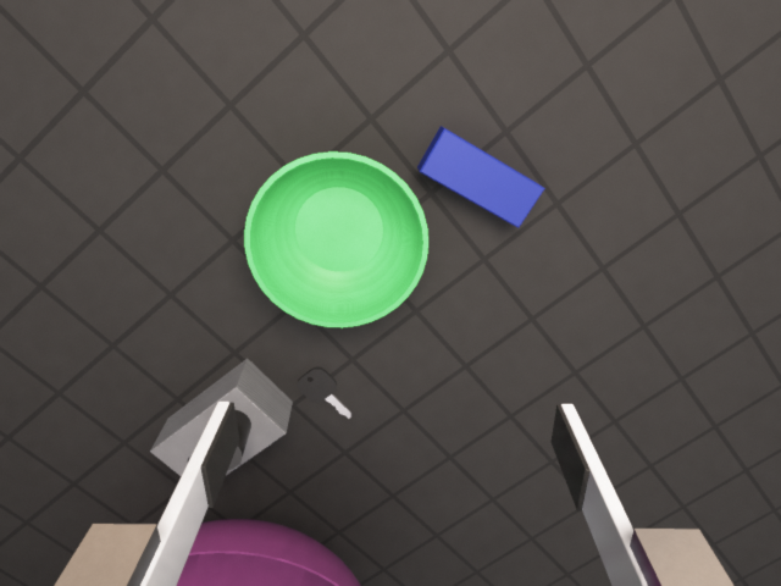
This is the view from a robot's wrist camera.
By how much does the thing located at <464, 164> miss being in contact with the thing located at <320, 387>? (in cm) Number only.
15
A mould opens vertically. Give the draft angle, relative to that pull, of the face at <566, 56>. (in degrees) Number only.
90
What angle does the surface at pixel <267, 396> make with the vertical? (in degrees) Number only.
0
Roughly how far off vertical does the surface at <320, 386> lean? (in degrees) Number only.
90
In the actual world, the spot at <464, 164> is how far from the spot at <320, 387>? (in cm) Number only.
18
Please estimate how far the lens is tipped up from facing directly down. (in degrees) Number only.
23
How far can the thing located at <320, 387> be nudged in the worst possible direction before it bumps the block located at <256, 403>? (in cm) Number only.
1
